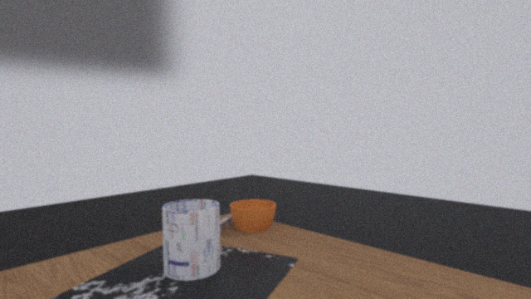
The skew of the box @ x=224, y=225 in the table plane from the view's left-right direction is 74°.
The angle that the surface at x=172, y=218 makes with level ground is 90°.
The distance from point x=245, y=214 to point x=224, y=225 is 72 millimetres.
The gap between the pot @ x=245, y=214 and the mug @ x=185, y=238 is 119 millimetres.
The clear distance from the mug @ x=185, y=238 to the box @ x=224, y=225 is 116 millimetres.
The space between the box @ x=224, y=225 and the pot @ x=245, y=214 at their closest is 11 millimetres.
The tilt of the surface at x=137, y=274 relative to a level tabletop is 0°.
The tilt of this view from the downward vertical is 87°.
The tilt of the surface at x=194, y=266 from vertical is 0°.
